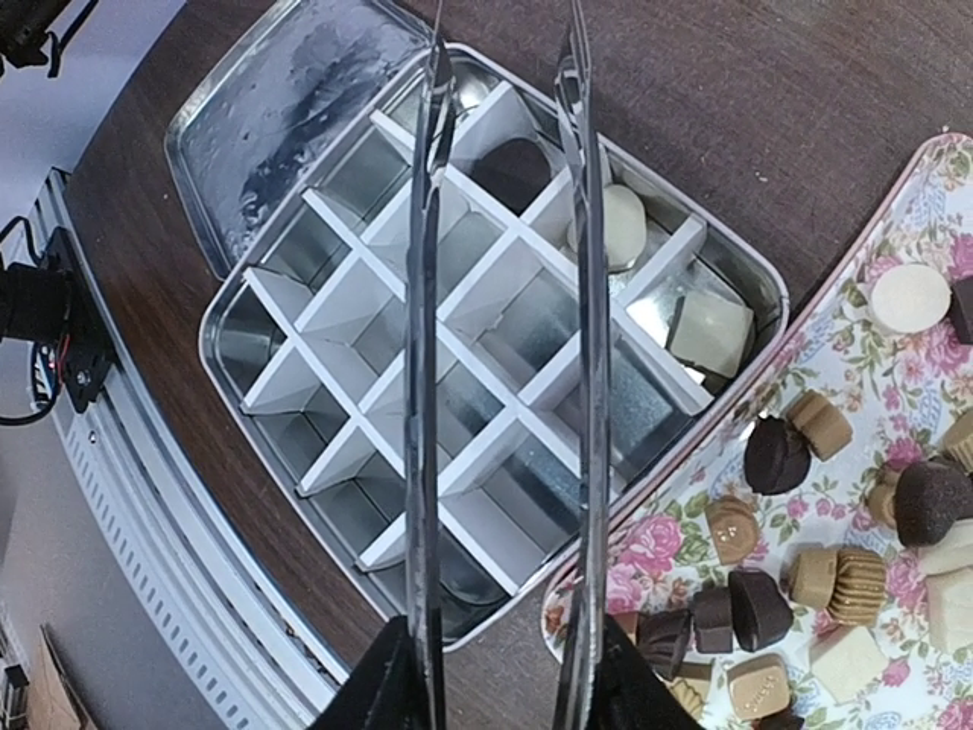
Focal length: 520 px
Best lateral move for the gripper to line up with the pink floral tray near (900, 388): right.
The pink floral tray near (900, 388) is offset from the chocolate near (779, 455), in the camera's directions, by 0.07 metres to the right, 0.02 metres up and 0.00 metres forward.
